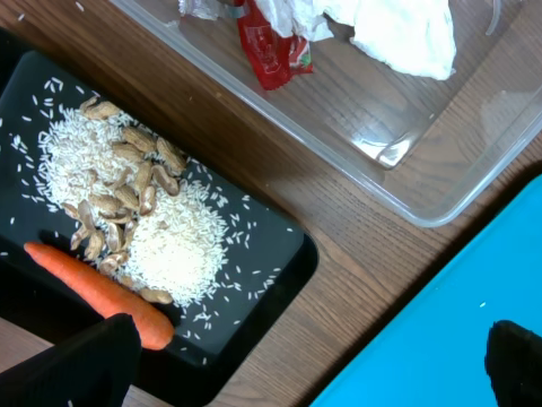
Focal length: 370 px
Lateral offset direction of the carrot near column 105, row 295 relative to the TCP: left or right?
Left, I think.
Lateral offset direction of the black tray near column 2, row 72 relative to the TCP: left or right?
Left, I think.
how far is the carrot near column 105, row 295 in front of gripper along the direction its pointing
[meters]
About 0.159 meters.
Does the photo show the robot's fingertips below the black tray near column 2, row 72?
Yes.
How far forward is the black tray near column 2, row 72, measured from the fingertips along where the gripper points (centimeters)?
20.0 centimeters ahead.
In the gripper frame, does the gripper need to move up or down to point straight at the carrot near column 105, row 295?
The gripper should go down.
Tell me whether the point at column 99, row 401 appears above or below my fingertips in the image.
In the image, the point at column 99, row 401 is below the fingertips.
